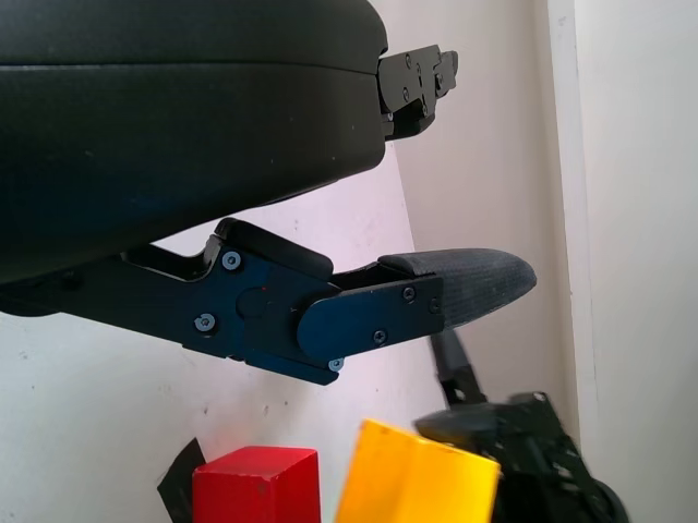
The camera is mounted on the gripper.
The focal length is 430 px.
Q1. Tell me how far it is between the red block at (x=256, y=484) and the point at (x=184, y=464).
A. 0.041 m B. 0.025 m
A1. B

Q2. Compute the depth of the point at (x=570, y=162) in camera coordinates.
A. 0.293 m B. 0.139 m C. 0.066 m
A2. A

Q3. Give me the range from the camera to the red block at (x=256, y=484).
A. 0.237 m B. 0.122 m
A3. B

Q4. Tell me the distance from the viewpoint to the point at (x=73, y=378).
A. 0.038 m B. 0.104 m C. 0.171 m D. 0.063 m
A4. B

